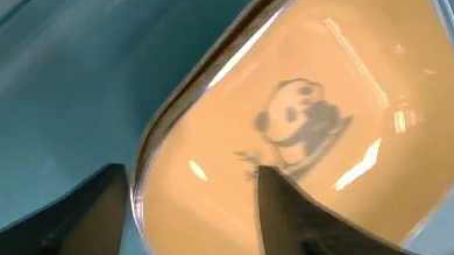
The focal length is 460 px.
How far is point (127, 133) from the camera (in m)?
0.205
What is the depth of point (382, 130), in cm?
21.2
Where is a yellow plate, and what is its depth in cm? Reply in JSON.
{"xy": [335, 83], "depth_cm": 20.2}
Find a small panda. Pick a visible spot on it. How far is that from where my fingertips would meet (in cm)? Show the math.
Where the fingertips would meet: pixel (190, 175), depth ≈ 14.9 cm
Small panda: pixel (302, 125), depth ≈ 20.5 cm
Forward = object depth − fingertip depth = 20.5 − 14.9 = 5.6 cm
Right of the fingertips ≈ 4.8 cm
Down from the fingertips ≈ -1.6 cm
Distance = √(forward² + right² + down²) = √(5.6² + 4.8² + (-1.6)²) = 7.5 cm
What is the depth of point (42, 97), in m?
0.189
